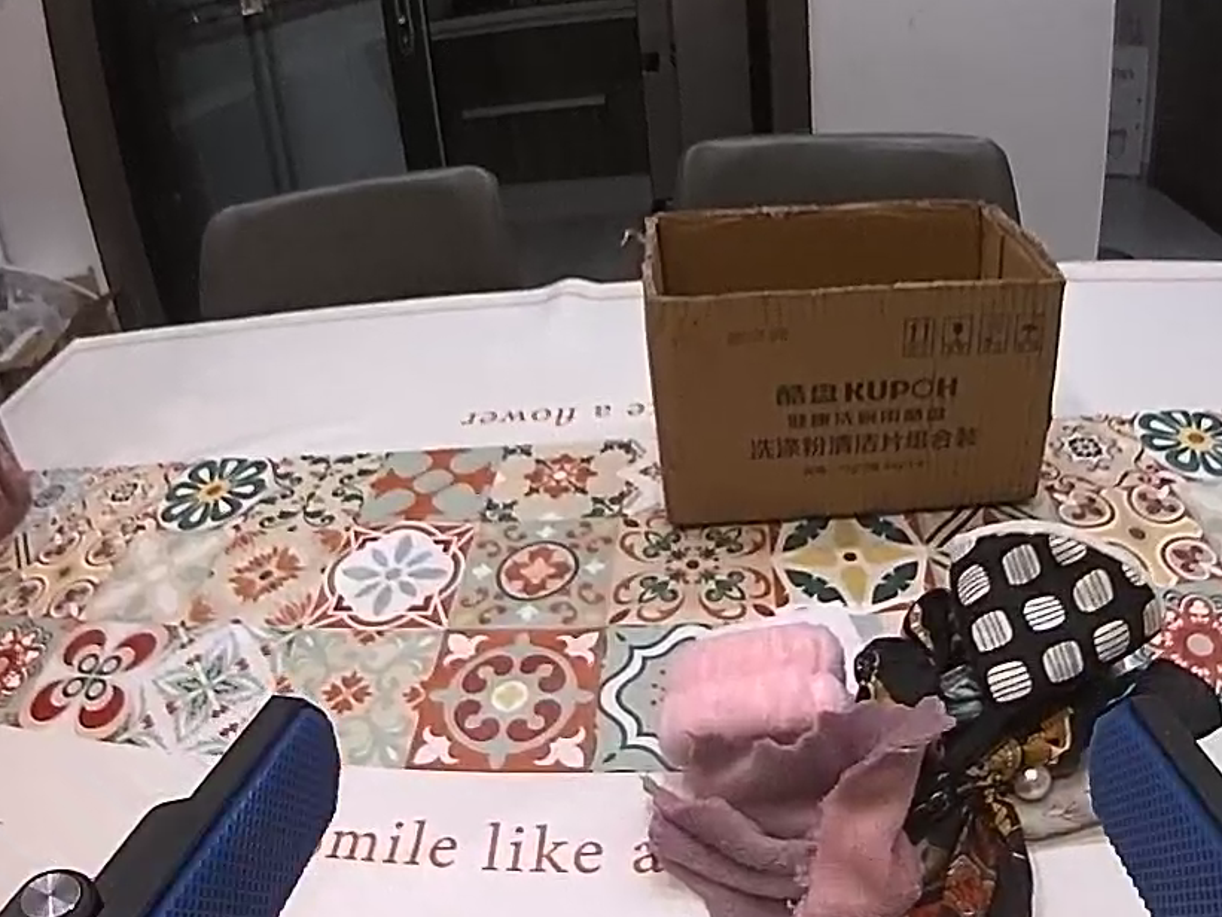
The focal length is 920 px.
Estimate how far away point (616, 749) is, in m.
0.41
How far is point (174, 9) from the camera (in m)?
1.53
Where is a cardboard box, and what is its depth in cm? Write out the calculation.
Pixel: (835, 355)
Edge pixels: (651, 370), (1055, 352)
Apparent size = √((1055 - 651)² + (370 - 352)²) = 404 px
Physical size ≈ 22.7 cm
Depth = focal length × physical size / apparent size = 920 × 22.7 / 404 = 51.7 cm
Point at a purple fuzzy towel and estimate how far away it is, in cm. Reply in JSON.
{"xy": [785, 832], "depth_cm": 34.3}
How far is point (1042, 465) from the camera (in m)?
0.59
